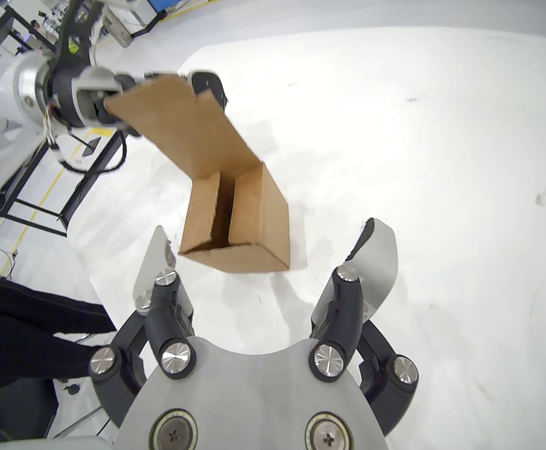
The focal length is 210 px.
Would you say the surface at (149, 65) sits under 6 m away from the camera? Yes.
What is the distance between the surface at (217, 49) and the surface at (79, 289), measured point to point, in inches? roughly 65.6 in
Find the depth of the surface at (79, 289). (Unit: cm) 138.1 cm from the camera.
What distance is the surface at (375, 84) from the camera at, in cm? Its depth is about 25.5 cm.
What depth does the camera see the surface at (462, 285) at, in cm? Estimated at 15.4 cm.
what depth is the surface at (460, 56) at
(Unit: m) Roughly 0.217 m.
